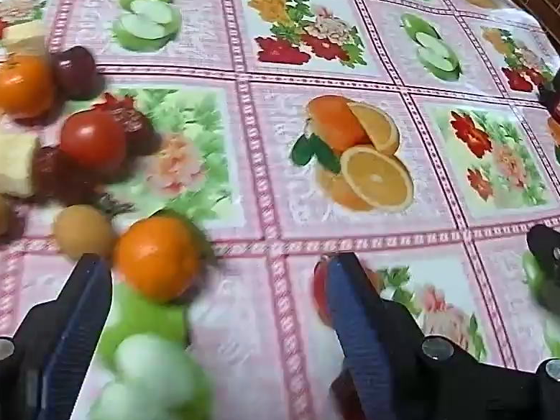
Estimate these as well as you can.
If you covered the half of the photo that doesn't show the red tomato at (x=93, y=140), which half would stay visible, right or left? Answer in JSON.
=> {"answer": "left"}
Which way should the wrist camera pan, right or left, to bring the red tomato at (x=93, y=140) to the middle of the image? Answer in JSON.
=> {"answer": "left"}
